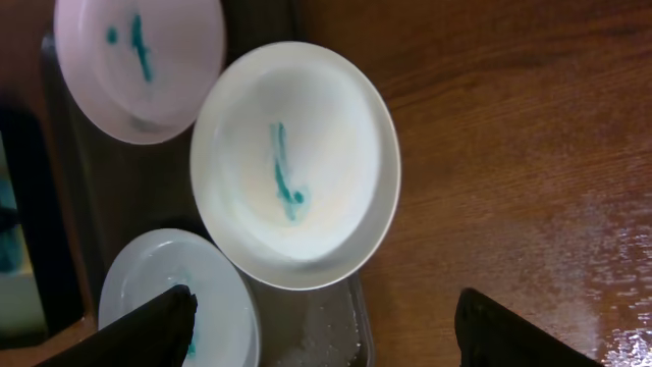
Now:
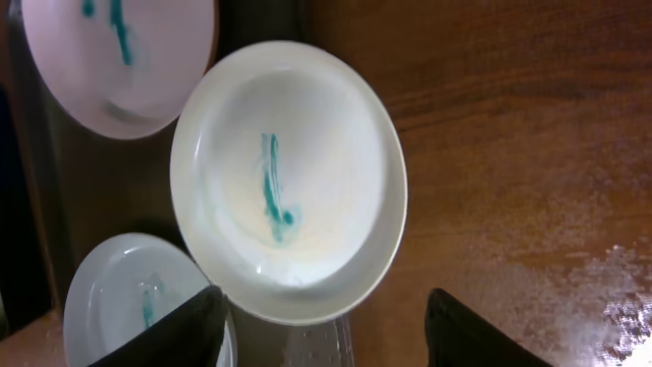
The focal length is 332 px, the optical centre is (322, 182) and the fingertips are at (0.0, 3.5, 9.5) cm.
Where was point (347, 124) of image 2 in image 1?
[345, 109]
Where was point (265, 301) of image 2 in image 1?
[283, 275]
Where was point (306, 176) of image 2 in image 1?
[311, 158]
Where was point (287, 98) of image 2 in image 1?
[291, 91]
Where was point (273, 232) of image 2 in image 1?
[286, 212]
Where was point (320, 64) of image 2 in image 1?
[317, 59]
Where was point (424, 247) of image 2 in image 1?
[421, 212]
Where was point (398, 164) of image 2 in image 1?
[391, 140]
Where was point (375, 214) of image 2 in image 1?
[374, 187]
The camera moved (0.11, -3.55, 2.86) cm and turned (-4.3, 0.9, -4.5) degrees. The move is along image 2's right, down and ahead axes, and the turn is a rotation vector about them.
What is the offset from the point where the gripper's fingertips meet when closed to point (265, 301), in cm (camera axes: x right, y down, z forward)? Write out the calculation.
Same point in image 1: (283, 275)
Lens distortion: small
Without the rotation = (283, 275) rotated by (4.3, -0.9, 4.5) degrees = (272, 245)
Shift in y = 245 - 301 = -56 px
Pixels from centre = 245 - 182 = 63 px
Depth = (focal length × move down - pixels from centre × move ahead) / shift = (332 × (-3.55) - 63 × 2.86) / (-56) = (-1178.6 - 180.18) / (-56) = -1358.78 / (-56) = 24.3 cm
Right of the camera = (x - centre x) × depth / focal length = (265 - 322) × 24.3 / 332 = -4.2 cm
Down from the camera = (y - centre y) × depth / focal length = (301 - 182) × 24.3 / 332 = 8.7 cm
From the fingertips = (right, down, depth) - fingertips = (-4.2, 8.7, 24.3) - (0.0, 3.5, 9.5) = (-4.2, 5.2, 14.8) cm
Would the fingertips close on that exact spot? no
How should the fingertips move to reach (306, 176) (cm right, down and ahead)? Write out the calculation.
Same point in image 1: (311, 158)
Lens distortion: small
Without the rotation = (311, 158) rotated by (4.3, -0.9, 4.5) degrees = (309, 132)
Shift in y = 132 - 176 = -44 px
Pixels from centre = 132 - 182 = -50 px
Depth = (focal length × move down - pixels from centre × move ahead) / shift = (332 × (-3.55) - (-50) × 2.86) / (-44) = (-1178.6 - (-143)) / (-44) = -1035.6 / (-44) = 23.5 cm
Right of the camera = (x - centre x) × depth / focal length = (306 - 322) × 23.5 / 332 = -1.1 cm
Down from the camera = (y - centre y) × depth / focal length = (176 - 182) × 23.5 / 332 = -0.4 cm
From the fingertips = (right, down, depth) - fingertips = (-1.1, -0.4, 23.5) - (0.0, 3.5, 9.5) = (-1.1, -3.9, 14.0) cm
Would the fingertips close on that exact spot? no
